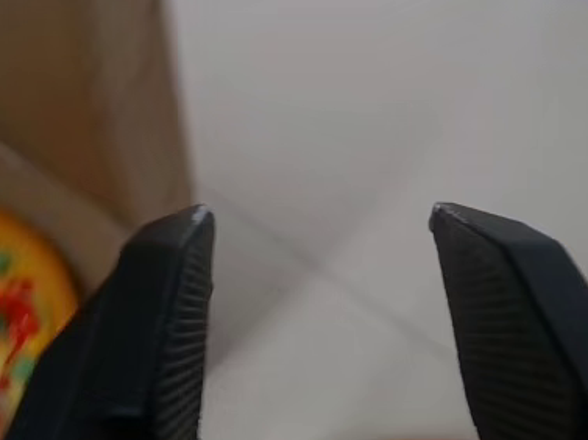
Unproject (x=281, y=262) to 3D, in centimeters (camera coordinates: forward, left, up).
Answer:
(31.1, 0.7, -2.1)

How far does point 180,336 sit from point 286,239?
0.251 m

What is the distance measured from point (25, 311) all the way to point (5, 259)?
0.029m

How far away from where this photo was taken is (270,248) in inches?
12.44

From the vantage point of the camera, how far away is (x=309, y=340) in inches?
11.20

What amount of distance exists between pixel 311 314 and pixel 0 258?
142mm

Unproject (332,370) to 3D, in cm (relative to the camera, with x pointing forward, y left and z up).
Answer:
(27.6, -1.7, -6.6)

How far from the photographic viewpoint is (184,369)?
0.073m

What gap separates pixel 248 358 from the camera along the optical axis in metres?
0.276

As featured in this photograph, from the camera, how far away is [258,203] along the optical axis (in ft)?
1.092

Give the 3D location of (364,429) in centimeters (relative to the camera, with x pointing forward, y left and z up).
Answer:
(26.1, -2.9, -8.7)

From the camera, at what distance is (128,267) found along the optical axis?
74mm

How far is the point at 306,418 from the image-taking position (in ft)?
0.859

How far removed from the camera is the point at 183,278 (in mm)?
73

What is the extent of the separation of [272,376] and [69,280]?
0.324 ft

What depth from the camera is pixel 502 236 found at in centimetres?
8.0

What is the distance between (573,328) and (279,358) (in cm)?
22.0

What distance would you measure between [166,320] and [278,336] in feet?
0.725
